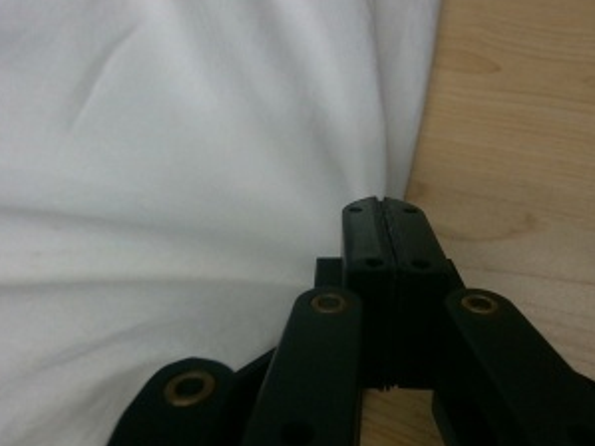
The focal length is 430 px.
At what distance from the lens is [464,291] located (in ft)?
0.231

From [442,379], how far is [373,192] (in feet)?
0.158

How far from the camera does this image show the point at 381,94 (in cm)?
12.3

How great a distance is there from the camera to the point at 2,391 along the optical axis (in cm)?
9.7

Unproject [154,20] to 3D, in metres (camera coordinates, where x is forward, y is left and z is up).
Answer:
(0.155, 0.050, 0.071)

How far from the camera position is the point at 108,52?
15.6 centimetres

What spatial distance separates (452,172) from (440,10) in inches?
2.91

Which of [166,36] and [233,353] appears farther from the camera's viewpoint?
[166,36]

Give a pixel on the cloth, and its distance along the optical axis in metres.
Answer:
(114, 178), 0.125 metres

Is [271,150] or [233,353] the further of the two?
[271,150]

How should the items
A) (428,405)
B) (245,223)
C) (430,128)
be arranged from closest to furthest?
(428,405)
(245,223)
(430,128)

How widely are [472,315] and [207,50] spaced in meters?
0.118

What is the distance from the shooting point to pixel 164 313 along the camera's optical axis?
10.1 centimetres

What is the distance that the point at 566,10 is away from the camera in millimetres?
156

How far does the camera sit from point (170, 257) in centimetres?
10.8

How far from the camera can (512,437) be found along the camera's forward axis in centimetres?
5.1

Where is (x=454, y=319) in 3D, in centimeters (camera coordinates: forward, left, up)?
(6.5, -2.4, -1.5)

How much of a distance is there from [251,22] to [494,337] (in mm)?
124
